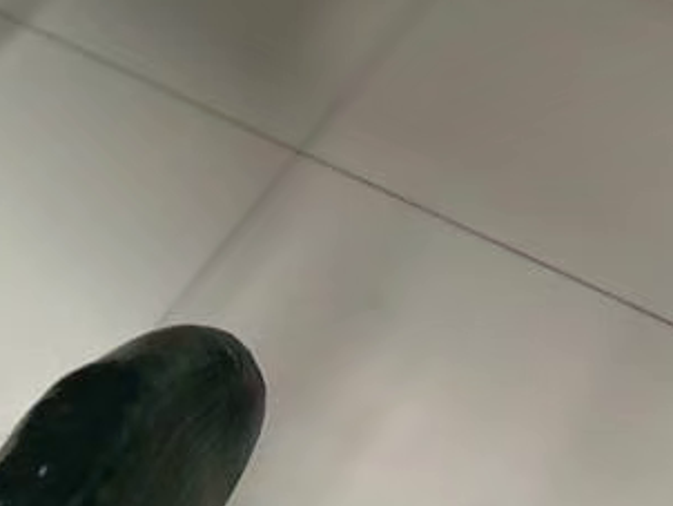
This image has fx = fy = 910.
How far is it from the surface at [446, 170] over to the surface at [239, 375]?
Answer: roughly 79.7 centimeters
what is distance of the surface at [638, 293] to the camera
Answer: roughly 79.1 centimeters
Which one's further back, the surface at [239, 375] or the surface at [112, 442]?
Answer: the surface at [239, 375]
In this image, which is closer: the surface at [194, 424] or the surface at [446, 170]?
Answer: the surface at [194, 424]
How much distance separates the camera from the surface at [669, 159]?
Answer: roughly 84.8 centimeters
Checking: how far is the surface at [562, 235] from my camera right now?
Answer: roughly 82.9 centimeters
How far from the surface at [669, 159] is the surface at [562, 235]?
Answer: roughly 13.5 centimeters
